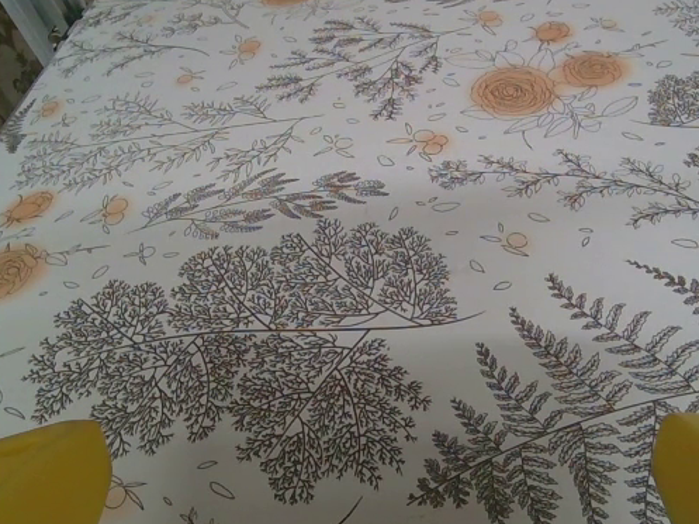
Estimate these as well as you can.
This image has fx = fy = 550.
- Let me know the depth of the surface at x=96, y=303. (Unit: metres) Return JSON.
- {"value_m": 0.219}
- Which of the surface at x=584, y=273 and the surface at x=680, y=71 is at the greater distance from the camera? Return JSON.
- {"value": "surface at x=680, y=71"}
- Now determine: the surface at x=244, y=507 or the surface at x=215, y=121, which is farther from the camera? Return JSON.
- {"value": "surface at x=215, y=121"}
